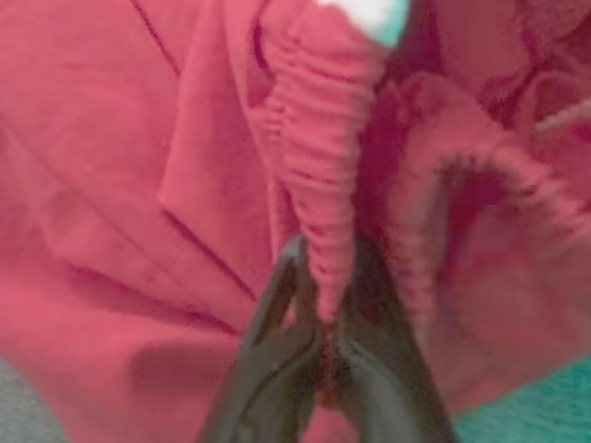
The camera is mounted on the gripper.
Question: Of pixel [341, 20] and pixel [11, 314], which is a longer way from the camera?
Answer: pixel [11, 314]

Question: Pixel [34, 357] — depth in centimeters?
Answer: 11.6

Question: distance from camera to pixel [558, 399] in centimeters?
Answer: 11.1

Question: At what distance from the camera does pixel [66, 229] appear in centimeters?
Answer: 12.0

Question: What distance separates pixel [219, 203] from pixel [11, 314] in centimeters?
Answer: 4.7

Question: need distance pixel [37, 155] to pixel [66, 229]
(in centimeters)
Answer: 1.7

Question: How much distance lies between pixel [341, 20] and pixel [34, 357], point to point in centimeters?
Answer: 8.7

